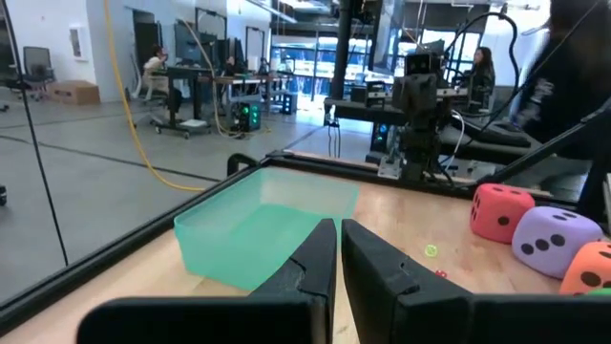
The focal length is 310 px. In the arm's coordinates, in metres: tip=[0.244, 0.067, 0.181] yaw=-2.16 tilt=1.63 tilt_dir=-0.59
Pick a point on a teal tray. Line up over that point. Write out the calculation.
Teal tray: at (246, 227)
Going straight down, the gripper lands: below the image
Error right in the image ≈ -0.094 m
Error up in the image ≈ 0.351 m
Image right, in the arm's axes = (cos(yaw), sin(yaw)) = (cos(-2.16), sin(-2.16)) = (-0.556, -0.831)
Image up, in the arm's axes = (-sin(yaw), cos(yaw)) = (0.831, -0.556)
Move = error right × image right + error up × image up = -0.094 × (-0.556, -0.831) + 0.351 × (0.831, -0.556) = (0.344, -0.117) m
Target = tip + move = (0.244, 0.067) + (0.344, -0.117) = (0.588, -0.050) m
Length of the move = √(0.344² + (-0.117)²) = 0.363 m
Lined up before moving (within 0.02 m)? 0.363 ≥ 0.02, so no
